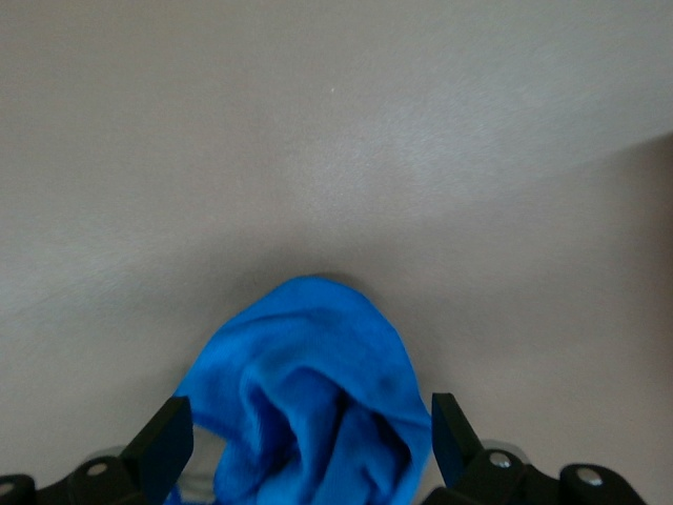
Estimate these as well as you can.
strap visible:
No.
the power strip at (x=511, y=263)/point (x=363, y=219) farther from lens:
No power strip in this image.
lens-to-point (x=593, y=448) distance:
19.9 centimeters.
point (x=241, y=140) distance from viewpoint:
19.0 centimeters.
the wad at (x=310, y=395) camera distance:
16.6 centimeters.
